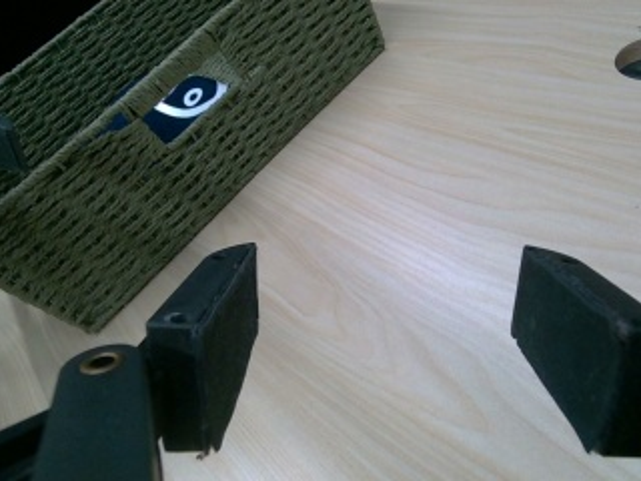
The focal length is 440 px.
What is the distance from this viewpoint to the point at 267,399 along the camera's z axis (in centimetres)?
26.7

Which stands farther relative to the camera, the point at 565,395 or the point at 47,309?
the point at 47,309

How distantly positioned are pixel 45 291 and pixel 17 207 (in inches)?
2.60

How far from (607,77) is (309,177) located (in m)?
0.234

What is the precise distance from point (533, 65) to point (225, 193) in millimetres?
275

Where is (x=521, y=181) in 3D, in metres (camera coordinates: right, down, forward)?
(0.133, -0.039, 0.279)

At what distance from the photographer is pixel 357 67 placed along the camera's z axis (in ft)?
1.381

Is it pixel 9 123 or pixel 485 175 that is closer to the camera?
pixel 9 123

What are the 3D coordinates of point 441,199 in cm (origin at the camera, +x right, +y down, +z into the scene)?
(8.4, -2.8, 29.7)

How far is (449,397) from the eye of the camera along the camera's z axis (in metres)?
0.223

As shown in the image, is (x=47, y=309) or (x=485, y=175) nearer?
(x=485, y=175)

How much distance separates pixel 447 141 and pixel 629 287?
0.162 metres

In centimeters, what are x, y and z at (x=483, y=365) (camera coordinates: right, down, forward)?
(8.6, 6.6, 22.4)

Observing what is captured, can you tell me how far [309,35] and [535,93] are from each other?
19.3 cm

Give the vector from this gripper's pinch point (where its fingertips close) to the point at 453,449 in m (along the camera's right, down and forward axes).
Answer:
(0.050, 0.096, 0.096)

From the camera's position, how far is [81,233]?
323mm

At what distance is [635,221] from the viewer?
0.233m

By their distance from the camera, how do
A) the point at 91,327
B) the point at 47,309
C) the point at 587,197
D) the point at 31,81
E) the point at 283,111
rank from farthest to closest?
the point at 31,81, the point at 283,111, the point at 91,327, the point at 47,309, the point at 587,197

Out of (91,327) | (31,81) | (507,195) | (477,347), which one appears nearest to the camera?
(477,347)

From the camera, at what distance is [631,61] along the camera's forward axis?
31.2cm

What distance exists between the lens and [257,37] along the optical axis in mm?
349

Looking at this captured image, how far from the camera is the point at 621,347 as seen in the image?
63mm

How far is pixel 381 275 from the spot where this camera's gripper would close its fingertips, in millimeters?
174

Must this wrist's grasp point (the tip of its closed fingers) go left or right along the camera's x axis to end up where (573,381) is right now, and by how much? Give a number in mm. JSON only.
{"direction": "right", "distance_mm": 31}

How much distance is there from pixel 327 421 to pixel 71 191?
9.09 inches

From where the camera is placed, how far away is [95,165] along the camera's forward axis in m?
0.312

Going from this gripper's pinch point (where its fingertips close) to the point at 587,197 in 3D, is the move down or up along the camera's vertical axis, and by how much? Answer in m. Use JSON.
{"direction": "up", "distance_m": 0.033}
